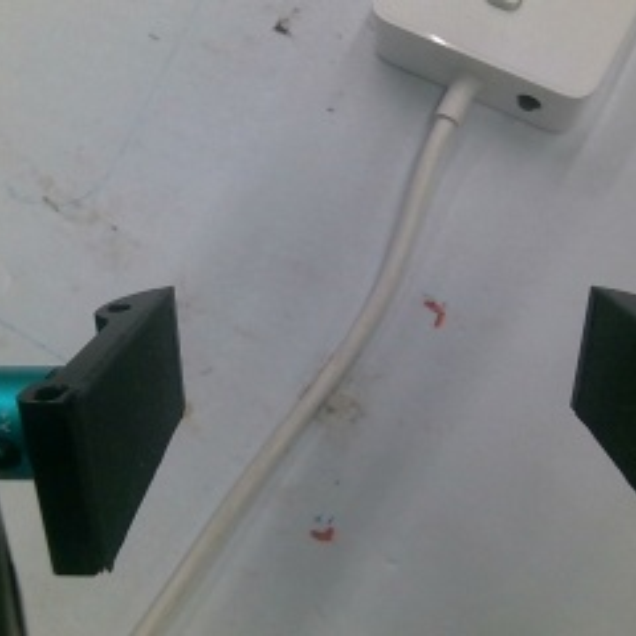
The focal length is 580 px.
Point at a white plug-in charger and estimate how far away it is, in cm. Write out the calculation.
Position in the image: (541, 49)
Edges: (396, 64), (616, 64)
Apparent span = 616 - 396 = 220 px
Physical span ≈ 8.0 cm
Distance from the camera = focal length × physical span / apparent span = 580 × 8.0 / 220 = 21.1 cm
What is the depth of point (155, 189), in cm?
24.5
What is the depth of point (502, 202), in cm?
22.2
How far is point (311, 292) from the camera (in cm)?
23.1
